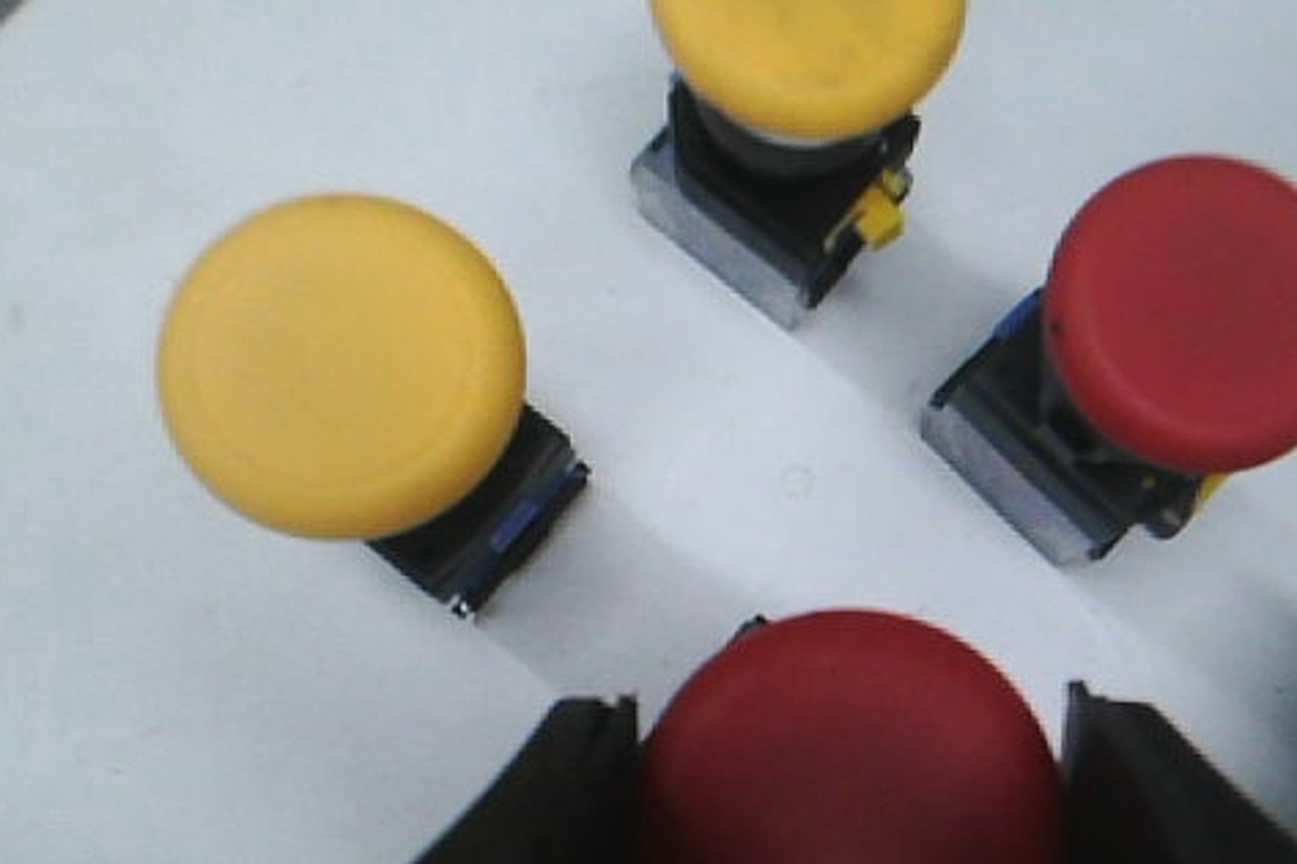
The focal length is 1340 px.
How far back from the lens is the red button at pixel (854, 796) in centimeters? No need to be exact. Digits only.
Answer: 12
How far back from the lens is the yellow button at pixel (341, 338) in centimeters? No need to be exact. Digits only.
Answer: 14
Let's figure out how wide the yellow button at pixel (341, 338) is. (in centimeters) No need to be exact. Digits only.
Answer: 4
